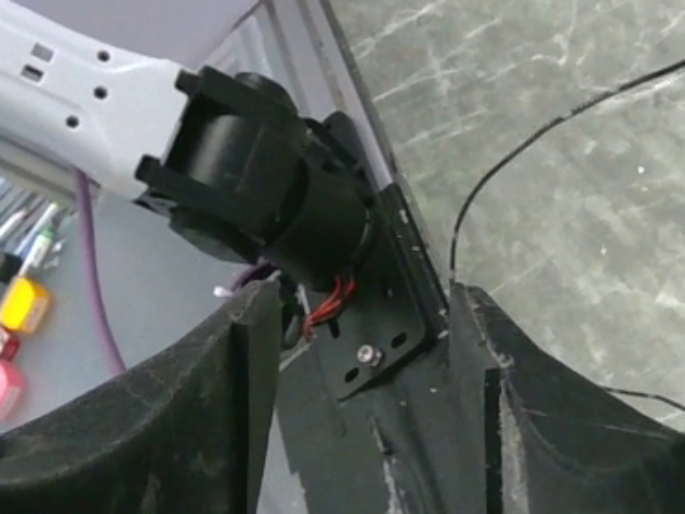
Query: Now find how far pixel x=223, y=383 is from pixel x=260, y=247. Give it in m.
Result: Pixel x=260, y=247 and pixel x=223, y=383 sit about 0.347 meters from each other.
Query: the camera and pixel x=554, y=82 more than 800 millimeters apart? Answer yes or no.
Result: No.
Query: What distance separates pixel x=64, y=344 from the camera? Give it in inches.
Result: Looking through the camera, pixel x=64, y=344 is about 27.4 inches away.
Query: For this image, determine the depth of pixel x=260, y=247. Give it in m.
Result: From the lens, pixel x=260, y=247 is about 0.453 meters away.
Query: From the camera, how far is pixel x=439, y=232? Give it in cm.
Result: In this image, the depth of pixel x=439, y=232 is roughly 46.2 centimeters.
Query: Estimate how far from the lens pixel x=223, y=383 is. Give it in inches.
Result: The distance from the camera to pixel x=223, y=383 is 4.3 inches.
